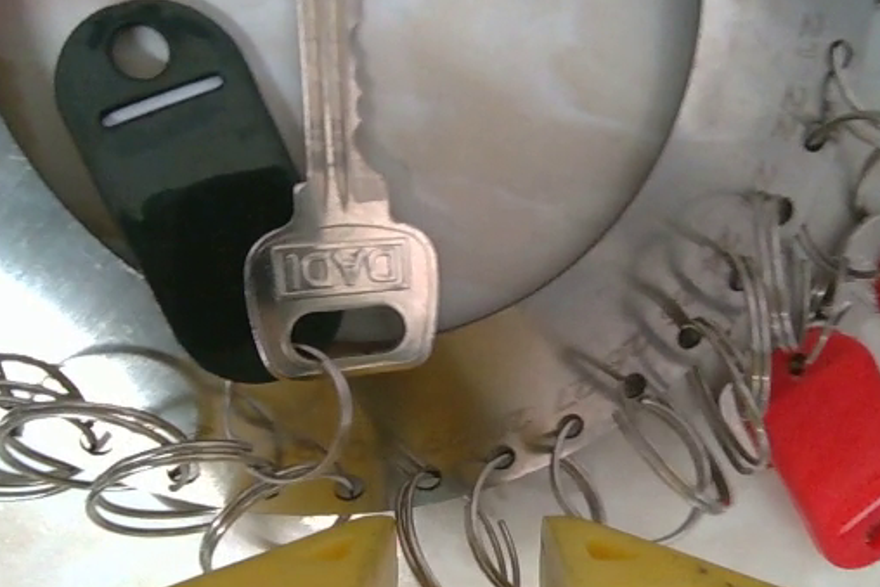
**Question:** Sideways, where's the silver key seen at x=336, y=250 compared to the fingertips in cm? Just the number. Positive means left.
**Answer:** +1.7

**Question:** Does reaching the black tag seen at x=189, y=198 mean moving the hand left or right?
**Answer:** left

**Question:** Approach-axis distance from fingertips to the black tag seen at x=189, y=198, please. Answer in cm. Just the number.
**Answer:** 1.1

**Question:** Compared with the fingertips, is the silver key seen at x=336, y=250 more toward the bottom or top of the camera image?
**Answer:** top

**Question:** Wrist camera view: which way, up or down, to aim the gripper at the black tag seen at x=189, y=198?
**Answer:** up

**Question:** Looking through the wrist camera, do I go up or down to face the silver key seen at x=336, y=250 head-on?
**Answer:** up

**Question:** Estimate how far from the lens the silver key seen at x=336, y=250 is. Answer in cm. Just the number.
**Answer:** 8.8

